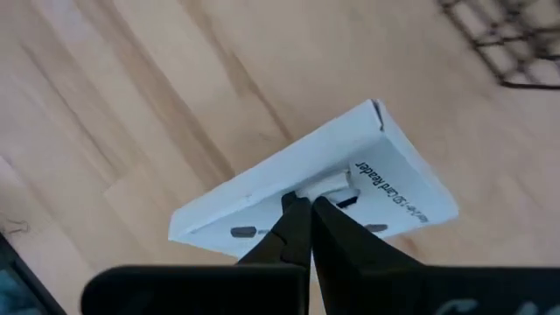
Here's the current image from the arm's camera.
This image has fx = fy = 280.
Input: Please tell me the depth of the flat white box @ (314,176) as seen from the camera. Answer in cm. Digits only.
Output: 10.1
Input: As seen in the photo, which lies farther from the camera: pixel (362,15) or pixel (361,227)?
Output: pixel (362,15)
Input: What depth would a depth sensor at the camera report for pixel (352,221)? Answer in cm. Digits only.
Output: 8.1
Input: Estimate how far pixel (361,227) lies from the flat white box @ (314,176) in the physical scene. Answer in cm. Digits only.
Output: 2.9
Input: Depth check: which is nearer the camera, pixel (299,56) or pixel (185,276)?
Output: pixel (185,276)
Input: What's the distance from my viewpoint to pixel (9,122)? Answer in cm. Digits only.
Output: 20.4
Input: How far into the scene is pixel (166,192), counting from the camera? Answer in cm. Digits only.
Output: 20.4
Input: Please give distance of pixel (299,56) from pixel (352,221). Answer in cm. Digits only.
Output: 13.1
